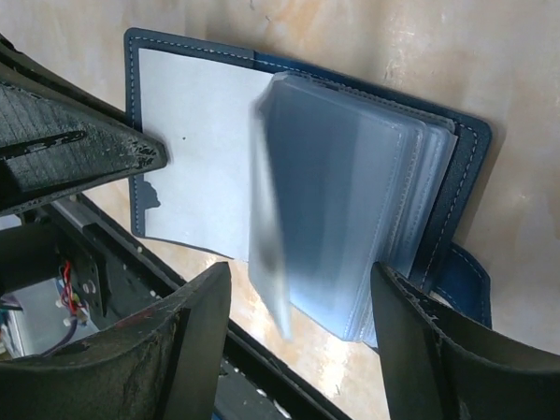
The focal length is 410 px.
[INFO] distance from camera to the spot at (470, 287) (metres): 0.132
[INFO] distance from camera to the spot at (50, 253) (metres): 0.424
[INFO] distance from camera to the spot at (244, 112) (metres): 0.175
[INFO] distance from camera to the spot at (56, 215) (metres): 0.433
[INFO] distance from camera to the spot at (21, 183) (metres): 0.188
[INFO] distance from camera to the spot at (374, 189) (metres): 0.134
